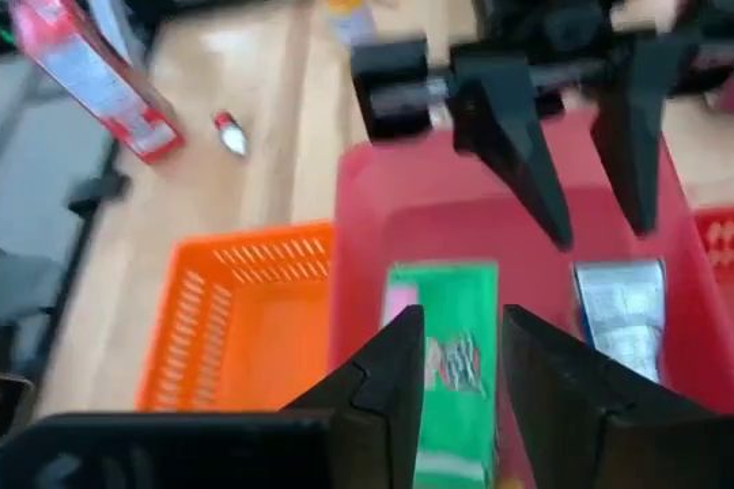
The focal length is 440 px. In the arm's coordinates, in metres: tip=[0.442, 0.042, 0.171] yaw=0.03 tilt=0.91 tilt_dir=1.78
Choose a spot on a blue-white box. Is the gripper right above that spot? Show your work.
Blue-white box: pixel (620, 319)
Spot straight below the gripper: (477, 361)
Gap right in the picture ≈ 0.056 m
Gap up in the picture ≈ 0.025 m
Picture right, in the arm's axes = (cos(yaw), sin(yaw)) = (cos(0.03), sin(0.03)) = (1.000, 0.030)
Picture up, in the arm's axes = (-sin(yaw), cos(yaw)) = (-0.030, 1.000)
Move = gap right * picture right + gap up * picture up = 0.056 * (1.000, 0.030) + 0.025 * (-0.030, 1.000) = (0.055, 0.027) m
New position = tip + move = (0.442, 0.042) + (0.055, 0.027) = (0.497, 0.069) m
Length of the move = sqrt(0.055^2 + 0.027^2) = 0.061 m
Lined up (within 0.02 m)? 0.061 >= 0.02, so no
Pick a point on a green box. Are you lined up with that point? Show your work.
Green box: pixel (449, 367)
Spot straight below the gripper: (477, 361)
Gap right in the picture ≈ -0.009 m
Gap up in the picture ≈ -0.001 m
Picture right, in the arm's axes = (cos(yaw), sin(yaw)) = (cos(0.03), sin(0.03)) = (1.000, 0.030)
Picture up, in the arm's axes = (-sin(yaw), cos(yaw)) = (-0.030, 1.000)
Move = gap right * picture right + gap up * picture up = -0.009 * (1.000, 0.030) + (-0.001) * (-0.030, 1.000) = (-0.009, -0.001) m
New position = tip + move = (0.442, 0.042) + (-0.009, -0.001) = (0.433, 0.041) m
Length of the move = sqrt((-0.009)^2 + (-0.001)^2) = 0.009 m
Lined up (within 0.02 m)? 0.009 < 0.02, so yes
